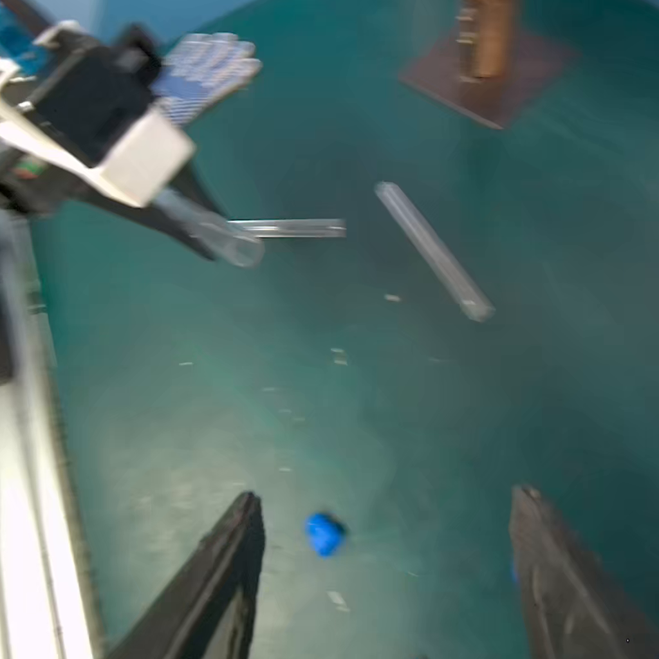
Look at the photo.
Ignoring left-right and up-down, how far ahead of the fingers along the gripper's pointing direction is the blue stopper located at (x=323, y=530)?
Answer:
115 millimeters
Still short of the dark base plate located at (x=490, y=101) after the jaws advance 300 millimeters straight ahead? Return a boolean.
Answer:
True
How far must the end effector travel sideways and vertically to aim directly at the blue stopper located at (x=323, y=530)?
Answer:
Left 36 millimeters, down 170 millimeters
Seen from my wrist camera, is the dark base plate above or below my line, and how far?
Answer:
Up 35 millimeters
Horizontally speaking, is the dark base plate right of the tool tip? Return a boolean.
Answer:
True
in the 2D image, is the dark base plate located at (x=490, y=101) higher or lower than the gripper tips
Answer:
Higher
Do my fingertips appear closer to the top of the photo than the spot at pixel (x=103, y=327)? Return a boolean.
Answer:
False
